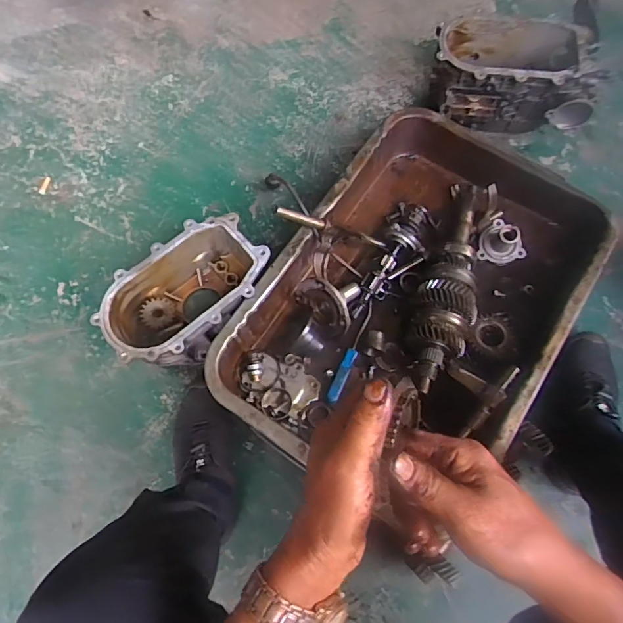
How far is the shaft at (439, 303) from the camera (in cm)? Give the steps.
Opposite edges: (463, 188), (429, 389)
True size: about 34.9 cm
Apparent size = sqrt((463 - 429)^2 + (389 - 188)^2) = 204 px
Focal length: about 460 px
Distance = focal length * true size / apparent size = 460 * 34.9 / 204 = 78.7 cm
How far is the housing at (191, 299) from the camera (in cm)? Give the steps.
Opposite edges: (107, 343), (238, 216)
True size: about 31.1 cm
Apparent size = sqrt((238 - 107)^2 + (343 - 216)^2) = 182 px
Distance = focal length * true size / apparent size = 460 * 31.1 / 182 = 78.6 cm
